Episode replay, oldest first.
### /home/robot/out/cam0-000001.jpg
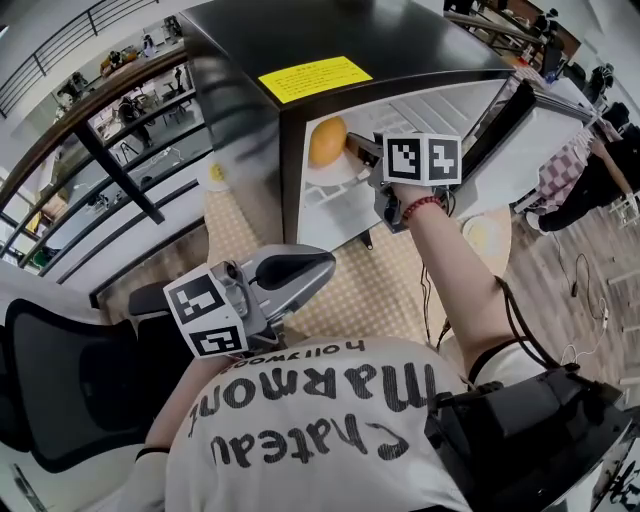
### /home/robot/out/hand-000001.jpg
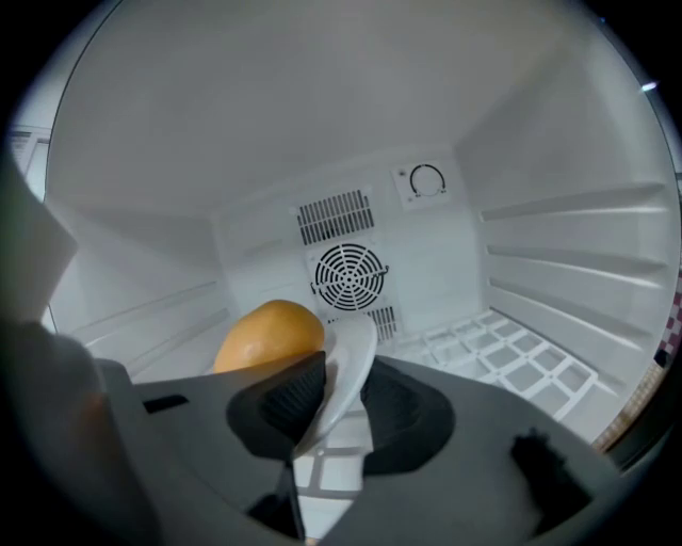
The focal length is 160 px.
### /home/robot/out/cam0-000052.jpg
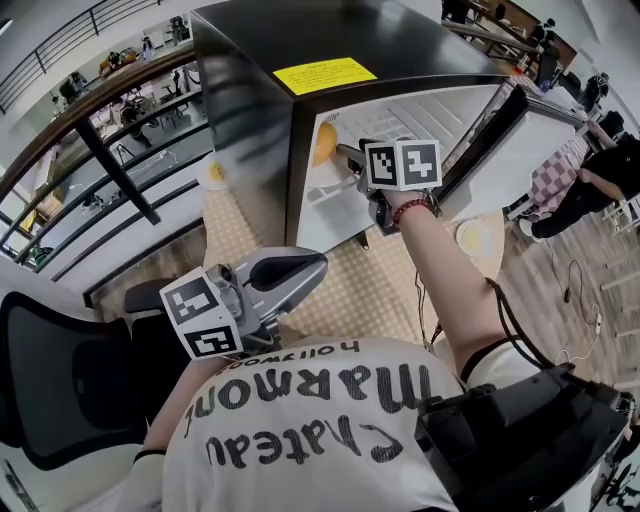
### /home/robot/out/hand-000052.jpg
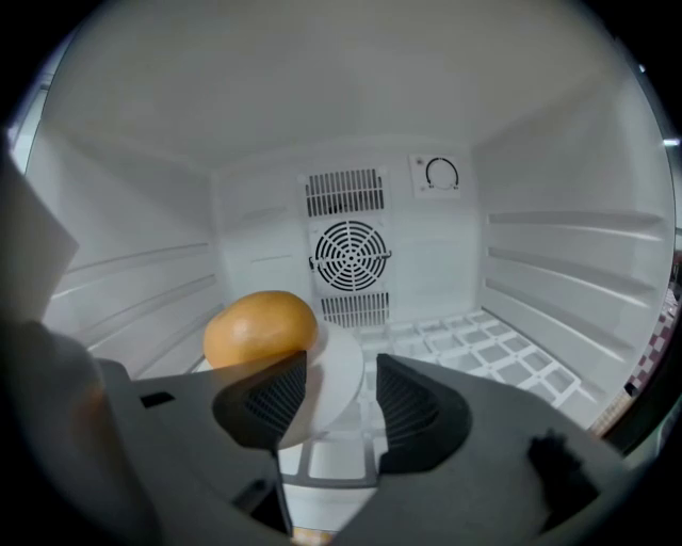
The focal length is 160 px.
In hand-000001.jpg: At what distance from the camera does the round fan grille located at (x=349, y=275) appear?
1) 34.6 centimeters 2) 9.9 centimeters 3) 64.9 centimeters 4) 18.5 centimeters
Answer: 4
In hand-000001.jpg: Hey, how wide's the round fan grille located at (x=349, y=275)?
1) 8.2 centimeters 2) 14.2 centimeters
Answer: 1
